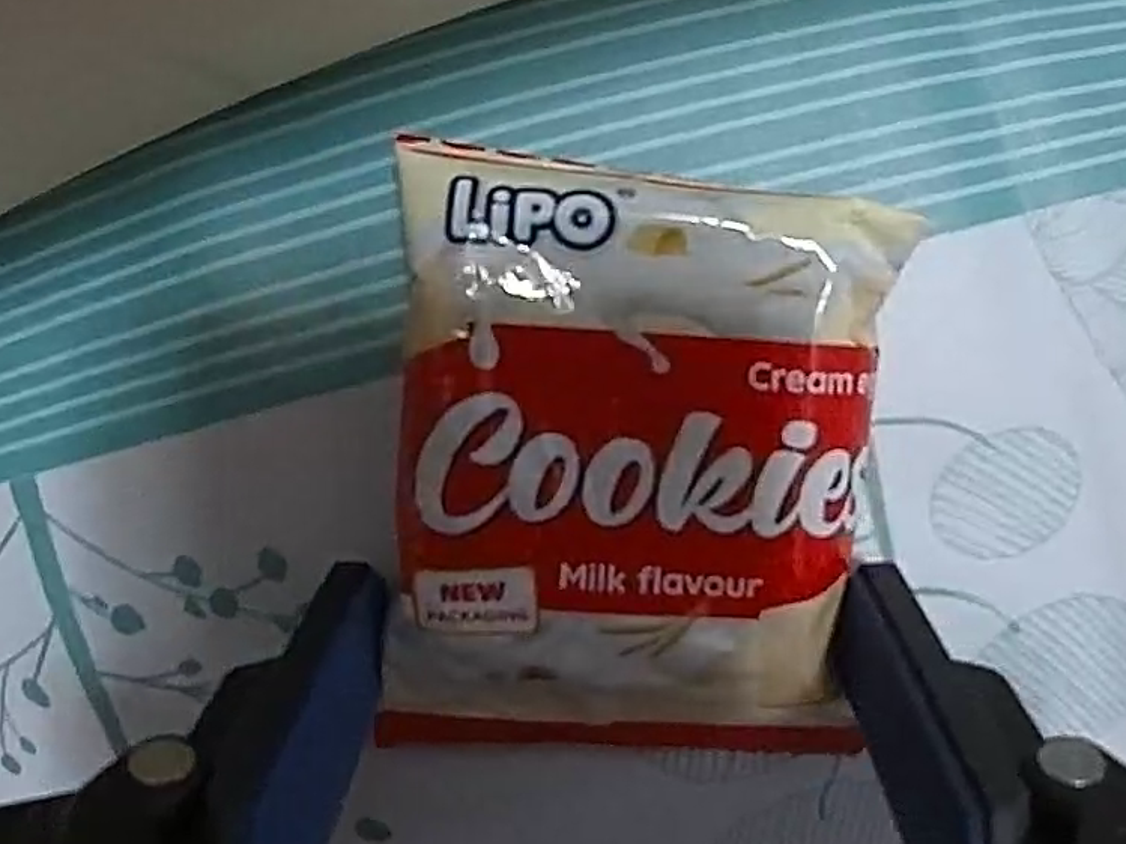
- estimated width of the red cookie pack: 5.8 cm
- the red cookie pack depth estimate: 11.1 cm
